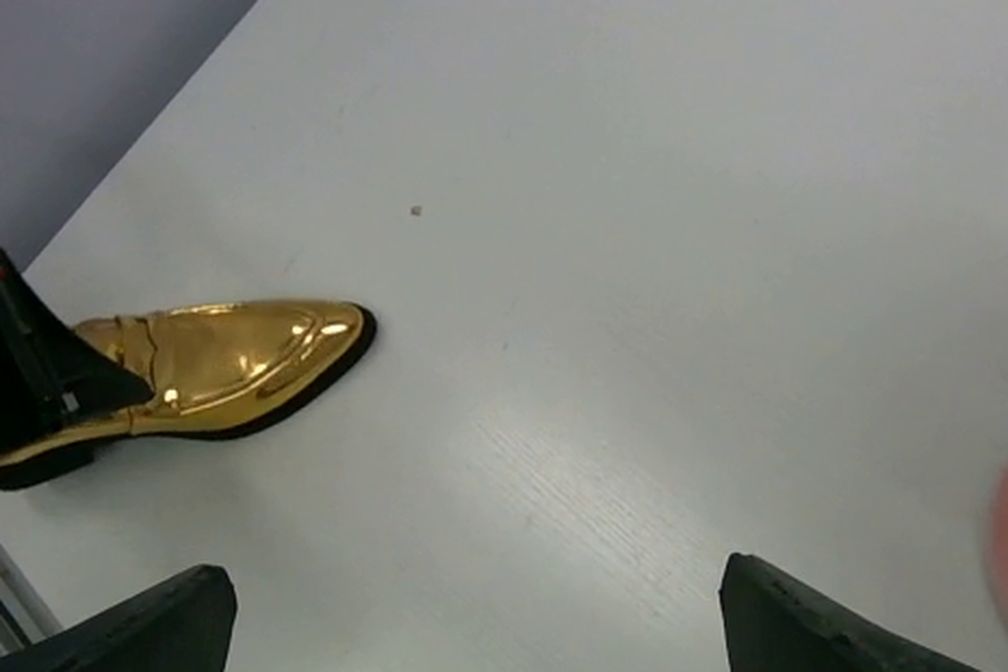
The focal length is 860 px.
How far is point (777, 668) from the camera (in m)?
0.12
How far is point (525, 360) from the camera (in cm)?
53.0
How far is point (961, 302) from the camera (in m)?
0.46
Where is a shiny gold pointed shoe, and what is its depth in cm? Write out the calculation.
Location: (228, 371)
Opposite edges: (136, 316), (164, 435)
Span in pixels = √((164 − 136)² + (435 − 316)²) = 122 px
Real span ≈ 8.1 cm
Distance = focal length × real span / span in pixels = 860 × 8.1 / 122 = 57.1 cm
